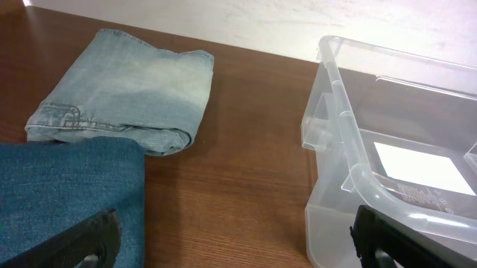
Along the line the hand is pointing, how far ahead of the fingertips does the container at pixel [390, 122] lie? Round it.
29 cm
How far left or right should I steer the arm to line up with the container? Round it.
25 cm to the right
Report fingertip-to-cloth at pixel [131, 91] range. Round it.
27 cm
